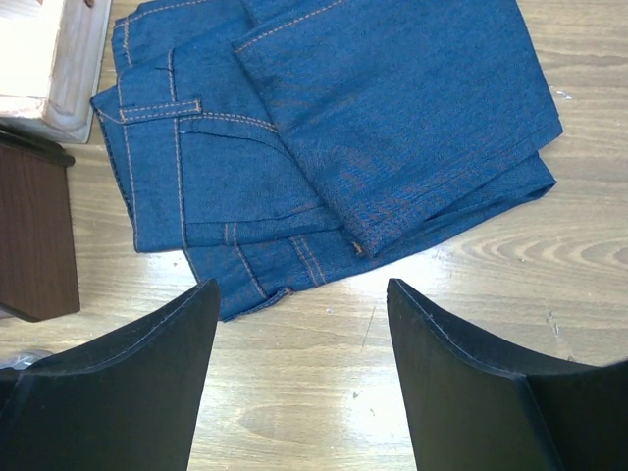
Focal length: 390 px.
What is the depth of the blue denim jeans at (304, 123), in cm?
30.1
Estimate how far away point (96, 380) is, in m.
0.067
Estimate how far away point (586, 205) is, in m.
0.308
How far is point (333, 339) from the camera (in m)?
0.304
